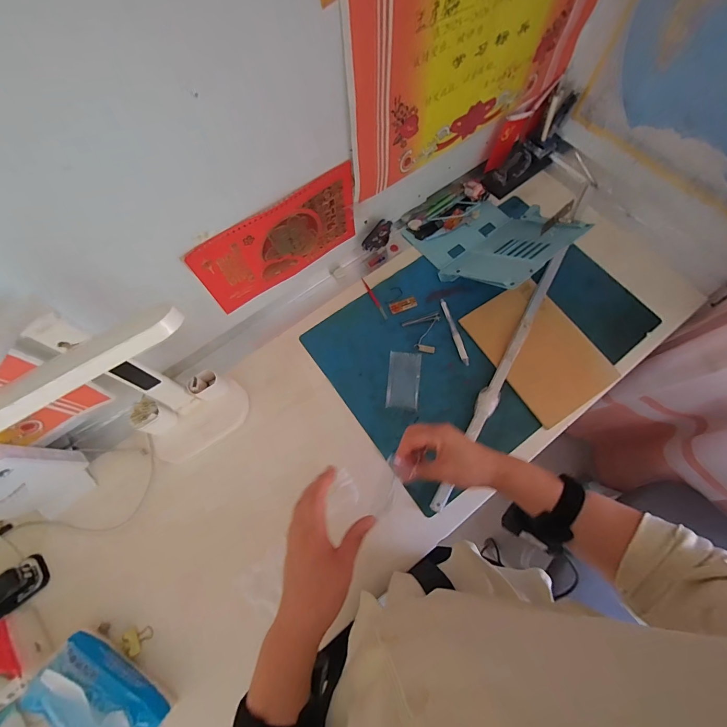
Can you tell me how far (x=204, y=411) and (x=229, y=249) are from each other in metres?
0.270

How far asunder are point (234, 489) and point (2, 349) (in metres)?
0.390

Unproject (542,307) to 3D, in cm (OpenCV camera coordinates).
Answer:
(33.8, -10.6, 65.5)

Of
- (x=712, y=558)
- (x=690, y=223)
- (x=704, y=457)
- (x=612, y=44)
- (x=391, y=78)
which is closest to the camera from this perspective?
(x=712, y=558)

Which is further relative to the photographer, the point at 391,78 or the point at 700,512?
the point at 700,512

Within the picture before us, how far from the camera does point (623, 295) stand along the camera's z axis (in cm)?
65.6

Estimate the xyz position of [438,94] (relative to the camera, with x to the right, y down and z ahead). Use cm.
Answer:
(11.2, -40.0, 51.8)

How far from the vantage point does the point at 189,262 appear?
1.528 ft

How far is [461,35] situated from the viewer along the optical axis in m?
0.464

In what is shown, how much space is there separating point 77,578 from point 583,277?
99.6cm

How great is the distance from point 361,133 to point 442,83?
0.498ft

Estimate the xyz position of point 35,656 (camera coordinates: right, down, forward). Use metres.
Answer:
(-0.445, 0.397, 0.471)

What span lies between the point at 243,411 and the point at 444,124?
1.928 ft

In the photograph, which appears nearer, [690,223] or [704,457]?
[690,223]

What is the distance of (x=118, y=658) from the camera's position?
0.469 m

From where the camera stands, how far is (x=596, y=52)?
616 mm

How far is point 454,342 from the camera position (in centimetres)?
63.9

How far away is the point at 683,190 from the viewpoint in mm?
635

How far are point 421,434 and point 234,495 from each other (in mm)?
334

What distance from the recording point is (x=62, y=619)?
1.667 feet

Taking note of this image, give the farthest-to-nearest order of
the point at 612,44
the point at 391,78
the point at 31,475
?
the point at 612,44, the point at 31,475, the point at 391,78

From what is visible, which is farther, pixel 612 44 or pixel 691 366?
pixel 691 366

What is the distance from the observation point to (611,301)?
653 millimetres
